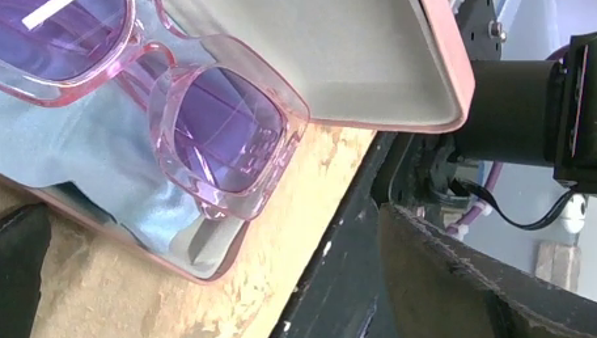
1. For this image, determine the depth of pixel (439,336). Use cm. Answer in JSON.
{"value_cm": 11.2}
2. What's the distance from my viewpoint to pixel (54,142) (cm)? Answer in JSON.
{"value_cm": 12.2}
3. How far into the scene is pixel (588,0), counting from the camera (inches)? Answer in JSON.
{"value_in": 23.5}
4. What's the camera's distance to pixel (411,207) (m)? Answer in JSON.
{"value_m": 0.327}
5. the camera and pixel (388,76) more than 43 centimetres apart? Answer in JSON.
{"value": false}
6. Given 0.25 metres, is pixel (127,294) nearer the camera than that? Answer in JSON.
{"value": true}
